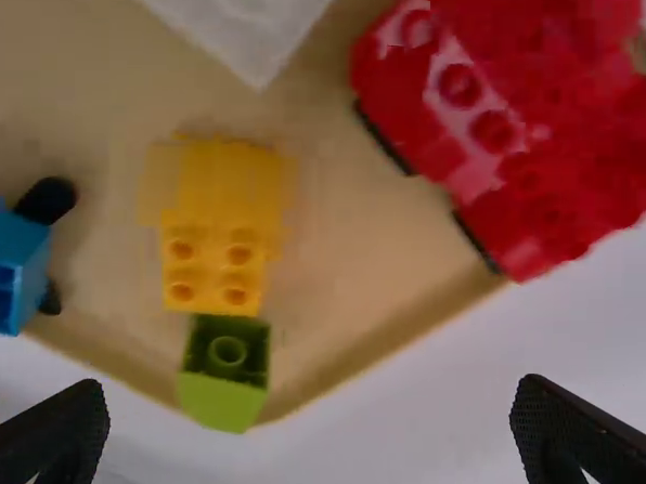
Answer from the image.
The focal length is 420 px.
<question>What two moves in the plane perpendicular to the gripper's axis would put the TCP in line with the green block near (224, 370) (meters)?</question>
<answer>Left: 0.031 m and down: 0.034 m.</answer>
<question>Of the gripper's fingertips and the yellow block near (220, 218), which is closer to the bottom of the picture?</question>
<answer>The gripper's fingertips.</answer>
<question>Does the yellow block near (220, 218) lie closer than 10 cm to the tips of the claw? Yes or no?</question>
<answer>Yes.</answer>
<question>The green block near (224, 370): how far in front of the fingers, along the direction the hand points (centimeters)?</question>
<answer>4.7 cm.</answer>
